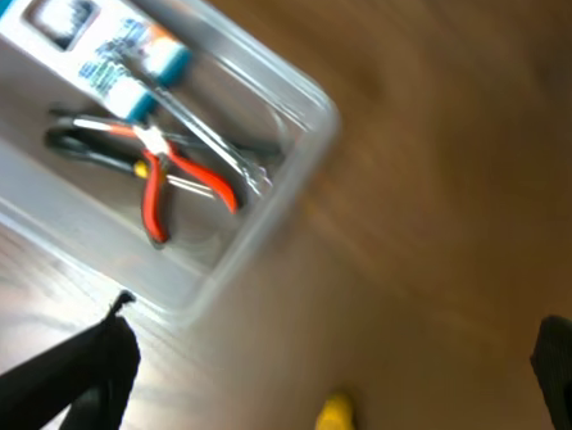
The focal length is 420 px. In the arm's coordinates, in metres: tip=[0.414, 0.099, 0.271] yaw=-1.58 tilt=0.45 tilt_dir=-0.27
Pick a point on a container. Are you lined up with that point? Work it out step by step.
Container: pixel (67, 200)
Going straight down, the gripper lands at: (294, 237)
Offset right in the image ≈ -0.196 m
Offset up in the image ≈ 0.031 m
Image right, in the arm's axes = (cos(yaw), sin(yaw)) = (cos(-1.58), sin(-1.58)) = (-0.009, -1.000)
Image up, in the arm's axes = (-sin(yaw), cos(yaw)) = (1.000, -0.009)
Move = offset right * image right + offset up * image up = -0.196 * (-0.009, -1.000) + 0.031 * (1.000, -0.009) = (0.033, 0.196) m
Target = tip + move = (0.414, 0.099) + (0.033, 0.196) = (0.447, 0.295) m
Distance to move = sqrt(0.033^2 + 0.196^2) = 0.199 m
Lined up (within 0.02 m)? 0.199 >= 0.02, so no
